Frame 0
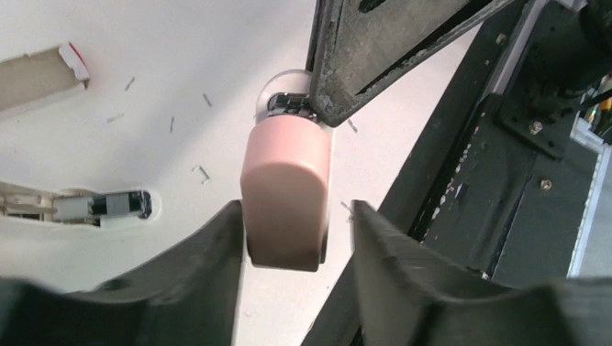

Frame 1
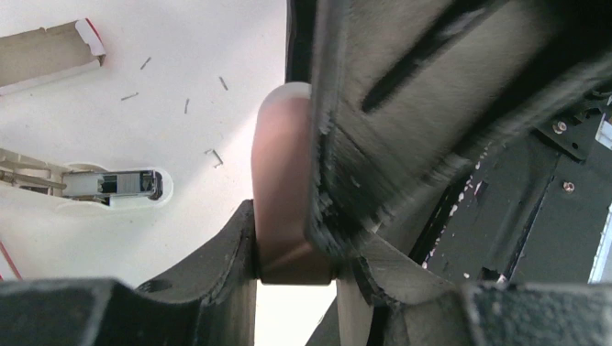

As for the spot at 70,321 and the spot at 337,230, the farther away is the spot at 337,230.
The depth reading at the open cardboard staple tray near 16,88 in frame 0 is 27.3 centimeters.
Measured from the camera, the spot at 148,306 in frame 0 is 5.5 centimeters away.
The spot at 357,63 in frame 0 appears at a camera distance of 12.2 centimeters.
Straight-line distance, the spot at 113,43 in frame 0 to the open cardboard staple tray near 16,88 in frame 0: 7.5 centimeters.
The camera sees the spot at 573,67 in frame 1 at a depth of 6.3 centimeters.
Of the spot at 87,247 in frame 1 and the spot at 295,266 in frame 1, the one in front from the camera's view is the spot at 295,266 in frame 1.
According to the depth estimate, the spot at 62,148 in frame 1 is 25.6 centimeters from the camera.
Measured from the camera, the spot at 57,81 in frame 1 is 27.0 centimeters away.
